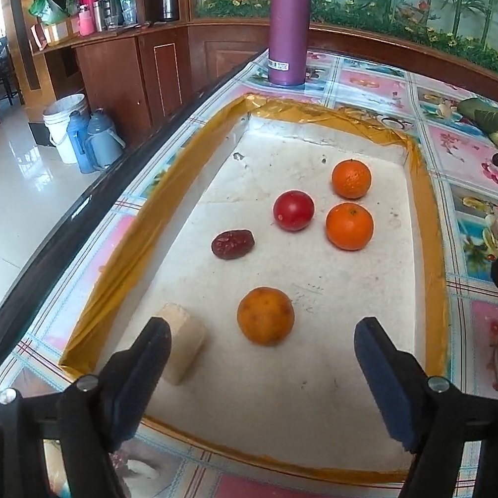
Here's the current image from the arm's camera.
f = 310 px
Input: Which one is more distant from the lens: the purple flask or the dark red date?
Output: The purple flask.
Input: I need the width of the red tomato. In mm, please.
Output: Roughly 30 mm.
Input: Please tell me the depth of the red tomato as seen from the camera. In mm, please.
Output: Roughly 218 mm.
